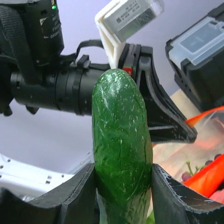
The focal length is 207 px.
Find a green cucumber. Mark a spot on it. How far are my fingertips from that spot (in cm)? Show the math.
Where the fingertips would meet: at (123, 167), depth ~ 14.6 cm
Green cucumber: at (121, 143), depth ~ 11.6 cm
Forward = object depth - fingertip depth = 11.6 - 14.6 = -3.0 cm
Right of the fingertips ~ -0.1 cm
Down from the fingertips ~ -2.1 cm
Straight-line distance = sqrt(forward**2 + right**2 + down**2) = sqrt((-3.0)**2 + (-0.1)**2 + (-2.1)**2) = 3.7 cm
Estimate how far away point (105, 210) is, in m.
0.129
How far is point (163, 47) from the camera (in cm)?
64.6
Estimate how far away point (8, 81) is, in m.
0.216
